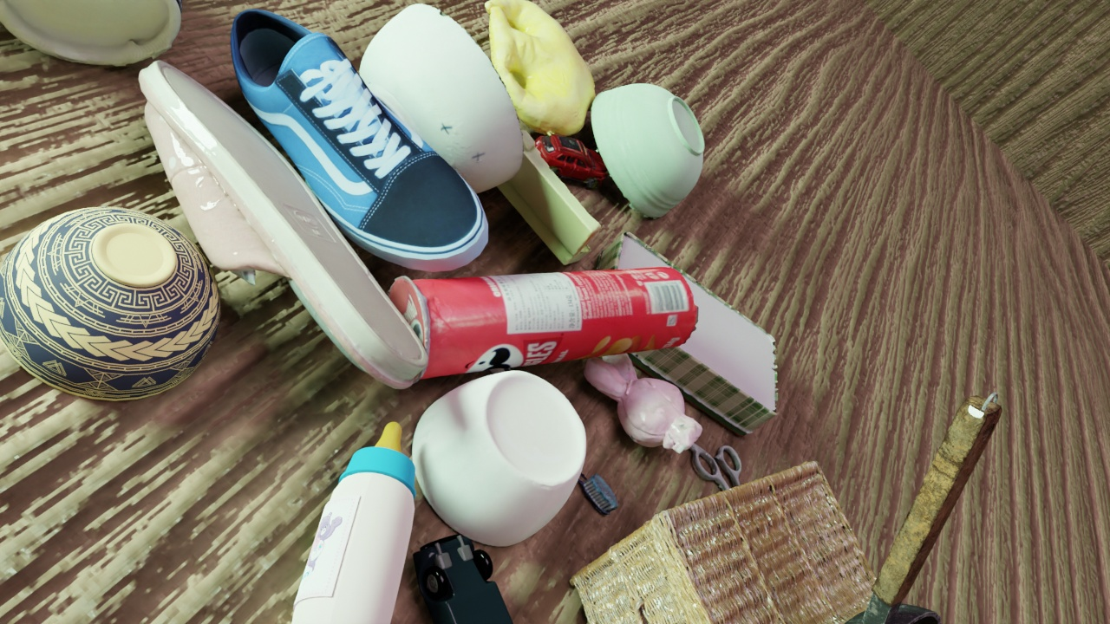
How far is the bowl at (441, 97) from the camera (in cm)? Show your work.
Edges: (381, 28), (522, 164)
Real size parallel to the image plane ≈ 15.4 cm
Size in pixels = √((522 - 381)² + (164 - 28)²) = 196 px
Focal length ≈ 800 px
Distance = focal length · real size / size in pixels = 800 · 15.4 / 196 = 62.9 cm
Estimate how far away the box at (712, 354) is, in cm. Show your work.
Edges: (594, 267), (776, 400)
Real size parallel to the image plane ≈ 21.4 cm
Size in pixels = √((776 - 594)² + (400 - 267)²) = 225 px
Distance = focal length · real size / size in pixels = 800 · 21.4 / 225 = 76.1 cm
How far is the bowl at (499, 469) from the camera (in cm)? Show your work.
Edges: (499, 372), (499, 546)
Real size parallel to the image plane ≈ 11.8 cm
Size in pixels = 546 - 372 = 174 px
Distance = focal length · real size / size in pixels = 800 · 11.8 / 174 = 54.3 cm
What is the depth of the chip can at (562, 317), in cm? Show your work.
Edges: (409, 326), (697, 315)
Real size parallel to the image plane ≈ 21.5 cm
Size in pixels = √((697 - 409)² + (326 - 315)²) = 288 px
Distance = focal length · real size / size in pixels = 800 · 21.5 / 288 = 59.7 cm
